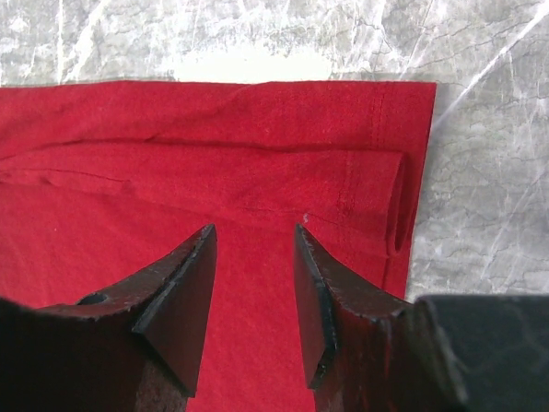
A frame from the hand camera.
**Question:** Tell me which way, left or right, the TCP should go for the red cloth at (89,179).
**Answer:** left

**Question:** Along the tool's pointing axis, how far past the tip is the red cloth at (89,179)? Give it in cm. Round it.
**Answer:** about 9 cm

